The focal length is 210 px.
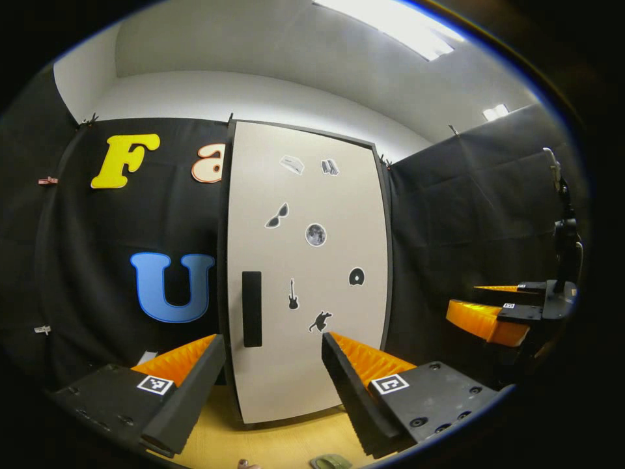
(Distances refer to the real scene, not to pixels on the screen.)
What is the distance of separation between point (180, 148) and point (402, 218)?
48.67 inches

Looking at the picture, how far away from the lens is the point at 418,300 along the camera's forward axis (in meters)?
1.018

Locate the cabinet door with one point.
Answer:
(306, 273)

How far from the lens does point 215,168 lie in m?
0.780

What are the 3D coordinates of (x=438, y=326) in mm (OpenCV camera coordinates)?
(730, 547, 899)

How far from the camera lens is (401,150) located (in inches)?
71.50

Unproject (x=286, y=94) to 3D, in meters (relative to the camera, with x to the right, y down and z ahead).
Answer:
(-0.142, -1.303, 1.347)

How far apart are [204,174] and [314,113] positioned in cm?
116.1

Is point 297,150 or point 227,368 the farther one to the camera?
point 297,150

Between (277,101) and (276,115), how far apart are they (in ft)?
0.711

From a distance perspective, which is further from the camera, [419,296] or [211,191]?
[419,296]

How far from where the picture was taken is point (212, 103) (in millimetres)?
993

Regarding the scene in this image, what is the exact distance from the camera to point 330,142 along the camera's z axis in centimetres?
46.0

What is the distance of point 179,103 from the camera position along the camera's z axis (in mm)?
869

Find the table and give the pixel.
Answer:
[274,443]

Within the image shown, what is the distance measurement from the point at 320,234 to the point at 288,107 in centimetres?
141.6

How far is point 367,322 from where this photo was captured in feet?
1.397

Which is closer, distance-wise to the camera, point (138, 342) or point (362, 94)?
point (138, 342)

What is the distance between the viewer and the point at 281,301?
358 mm

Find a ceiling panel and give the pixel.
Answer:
(387, 27)
